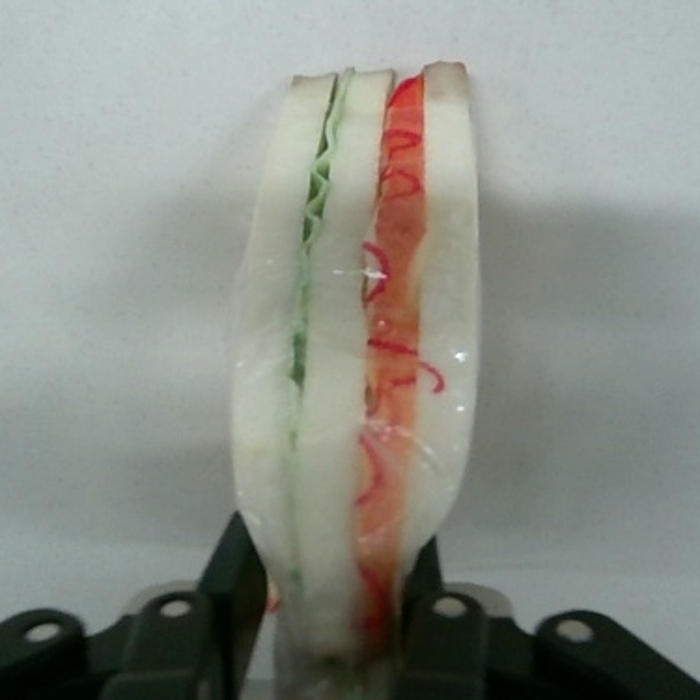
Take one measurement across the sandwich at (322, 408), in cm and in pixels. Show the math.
Real size ≈ 4.2 cm
Edge pixels: (230, 408), (475, 408)
Apparent size = 475 - 230 = 245 px
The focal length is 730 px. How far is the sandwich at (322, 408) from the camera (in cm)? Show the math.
Distance from the camera = focal length * real size / apparent size = 730 * 4.2 / 245 = 12.5 cm
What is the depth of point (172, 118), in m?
0.190
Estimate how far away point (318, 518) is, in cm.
12.1
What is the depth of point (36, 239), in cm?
19.9
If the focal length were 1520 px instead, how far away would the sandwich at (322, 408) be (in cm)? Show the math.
Distance from the camera = focal length * real size / apparent size = 1520 * 4.2 / 245 = 26.1 cm
